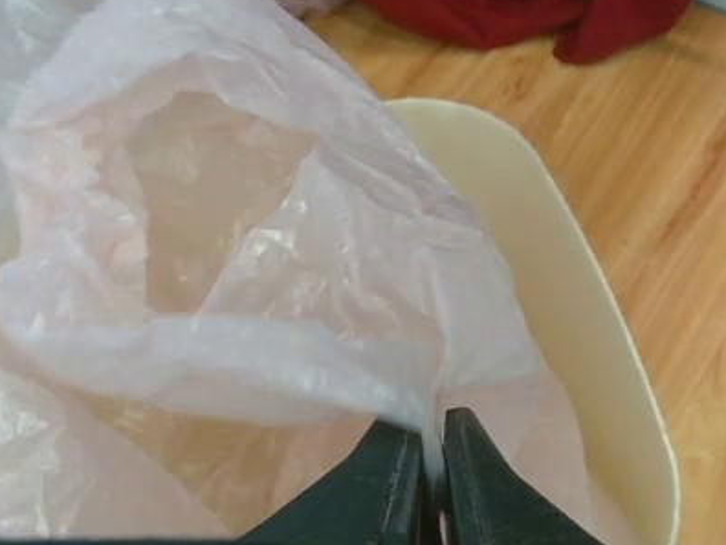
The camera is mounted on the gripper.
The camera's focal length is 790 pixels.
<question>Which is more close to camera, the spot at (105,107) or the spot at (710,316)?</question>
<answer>the spot at (105,107)</answer>
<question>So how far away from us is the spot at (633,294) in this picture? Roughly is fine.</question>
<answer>0.54 metres</answer>
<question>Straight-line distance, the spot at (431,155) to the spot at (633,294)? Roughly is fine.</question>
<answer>0.29 metres</answer>
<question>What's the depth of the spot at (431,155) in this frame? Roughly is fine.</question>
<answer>0.31 metres</answer>
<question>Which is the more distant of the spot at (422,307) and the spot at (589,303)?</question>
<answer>the spot at (589,303)</answer>
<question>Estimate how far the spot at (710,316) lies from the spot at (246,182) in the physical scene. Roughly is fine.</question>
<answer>0.44 metres</answer>
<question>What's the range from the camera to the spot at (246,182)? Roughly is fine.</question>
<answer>0.19 metres</answer>
